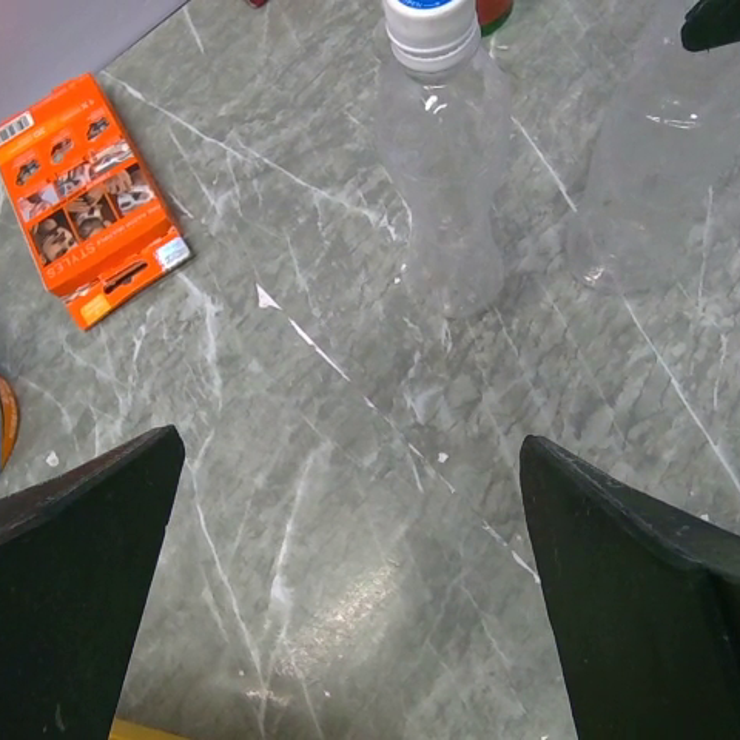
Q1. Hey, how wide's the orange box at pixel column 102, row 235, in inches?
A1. Probably around 4.0 inches.

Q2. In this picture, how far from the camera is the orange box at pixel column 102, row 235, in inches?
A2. 16.7 inches or so.

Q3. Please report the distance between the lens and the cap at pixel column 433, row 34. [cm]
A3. About 19.9 centimetres.

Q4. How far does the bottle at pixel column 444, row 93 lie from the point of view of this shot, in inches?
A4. It's 8.7 inches away.

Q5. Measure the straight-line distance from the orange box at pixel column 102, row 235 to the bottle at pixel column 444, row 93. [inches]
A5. Close to 11.7 inches.

